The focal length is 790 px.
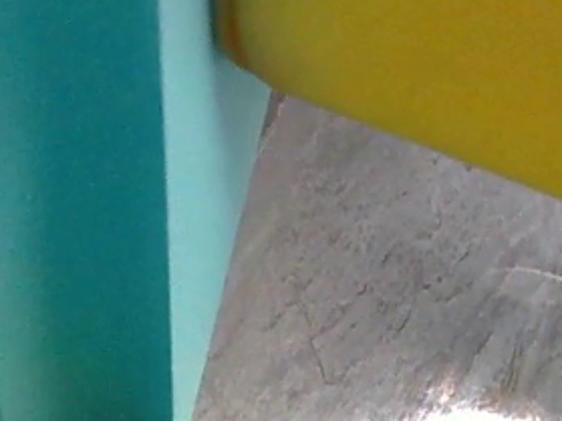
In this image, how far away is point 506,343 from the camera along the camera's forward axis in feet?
0.74

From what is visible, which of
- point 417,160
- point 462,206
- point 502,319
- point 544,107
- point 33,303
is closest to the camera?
point 544,107

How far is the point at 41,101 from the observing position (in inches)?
2.67

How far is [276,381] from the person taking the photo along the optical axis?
0.13 meters

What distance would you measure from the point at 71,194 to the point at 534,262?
0.20m

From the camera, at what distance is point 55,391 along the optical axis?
0.08m

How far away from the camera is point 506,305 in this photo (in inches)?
8.81

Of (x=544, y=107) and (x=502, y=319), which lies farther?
(x=502, y=319)

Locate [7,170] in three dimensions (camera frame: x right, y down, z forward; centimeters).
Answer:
(-2.5, -0.4, 7.0)

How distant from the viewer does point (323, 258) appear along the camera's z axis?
5.42 inches

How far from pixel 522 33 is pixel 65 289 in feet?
0.16

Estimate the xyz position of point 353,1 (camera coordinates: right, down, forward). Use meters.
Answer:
(0.005, -0.015, 0.057)

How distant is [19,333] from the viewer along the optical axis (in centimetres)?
7.7

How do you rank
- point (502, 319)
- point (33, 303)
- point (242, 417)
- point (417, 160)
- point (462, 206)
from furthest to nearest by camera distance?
1. point (502, 319)
2. point (462, 206)
3. point (417, 160)
4. point (242, 417)
5. point (33, 303)

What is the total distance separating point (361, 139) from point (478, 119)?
91 mm

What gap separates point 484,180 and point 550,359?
0.288 ft

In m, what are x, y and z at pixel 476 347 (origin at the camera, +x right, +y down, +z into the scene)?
(0.047, 0.033, 0.205)

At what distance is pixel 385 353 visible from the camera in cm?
16.0

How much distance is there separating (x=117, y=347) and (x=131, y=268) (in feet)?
0.03

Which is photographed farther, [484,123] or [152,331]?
[152,331]

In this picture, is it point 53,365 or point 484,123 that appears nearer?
point 484,123

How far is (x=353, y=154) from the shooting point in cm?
14.4
